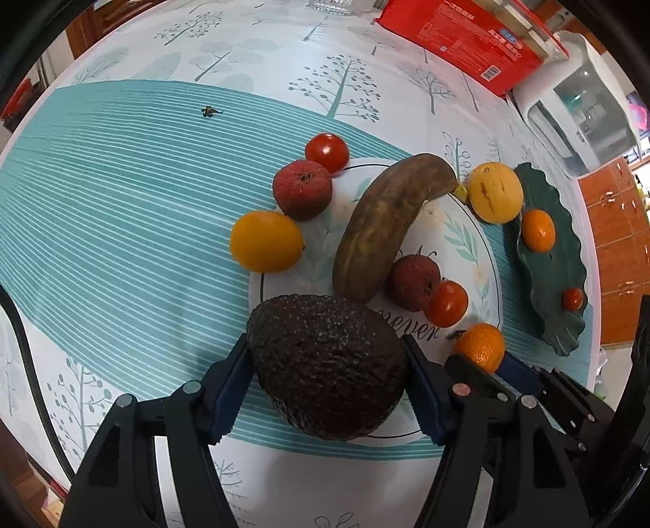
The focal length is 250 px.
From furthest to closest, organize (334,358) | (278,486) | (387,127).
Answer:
(387,127)
(278,486)
(334,358)

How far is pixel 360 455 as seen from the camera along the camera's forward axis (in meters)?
0.127

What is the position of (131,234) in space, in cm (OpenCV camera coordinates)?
(-11.6, -2.5, 11.7)

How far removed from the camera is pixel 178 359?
113 mm

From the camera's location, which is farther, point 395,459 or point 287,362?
point 395,459

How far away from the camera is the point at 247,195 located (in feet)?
0.462

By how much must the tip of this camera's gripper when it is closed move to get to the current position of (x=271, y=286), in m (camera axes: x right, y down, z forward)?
(-0.028, -0.029, 0.004)

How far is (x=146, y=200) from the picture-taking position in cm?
12.3

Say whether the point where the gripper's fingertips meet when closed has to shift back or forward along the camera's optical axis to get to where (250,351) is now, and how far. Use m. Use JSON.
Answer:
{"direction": "back", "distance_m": 0.035}

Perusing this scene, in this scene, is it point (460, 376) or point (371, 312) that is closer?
point (371, 312)

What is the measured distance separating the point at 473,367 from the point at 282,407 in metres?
0.109

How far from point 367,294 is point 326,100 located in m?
0.166

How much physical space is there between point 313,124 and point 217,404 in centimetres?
18.5

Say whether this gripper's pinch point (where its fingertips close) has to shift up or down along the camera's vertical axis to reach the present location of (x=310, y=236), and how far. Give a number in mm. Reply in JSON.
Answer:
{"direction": "up", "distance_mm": 57}

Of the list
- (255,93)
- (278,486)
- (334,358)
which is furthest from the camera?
(255,93)

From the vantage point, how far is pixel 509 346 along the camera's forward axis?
0.580 ft

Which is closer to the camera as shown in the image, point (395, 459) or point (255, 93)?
point (395, 459)

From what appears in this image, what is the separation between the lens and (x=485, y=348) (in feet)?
0.421

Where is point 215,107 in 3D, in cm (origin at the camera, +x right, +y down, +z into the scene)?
(-8.4, -13.0, 14.7)

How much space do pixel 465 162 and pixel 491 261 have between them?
0.104m

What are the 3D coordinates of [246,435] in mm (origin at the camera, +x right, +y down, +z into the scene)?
(-43, 89, 114)

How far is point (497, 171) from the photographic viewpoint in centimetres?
15.1

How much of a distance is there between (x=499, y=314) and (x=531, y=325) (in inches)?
2.77

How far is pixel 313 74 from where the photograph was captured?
0.588 ft

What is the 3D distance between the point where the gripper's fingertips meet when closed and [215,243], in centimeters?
8.0

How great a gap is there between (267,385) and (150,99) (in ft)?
0.769

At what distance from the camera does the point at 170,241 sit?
4.86 inches
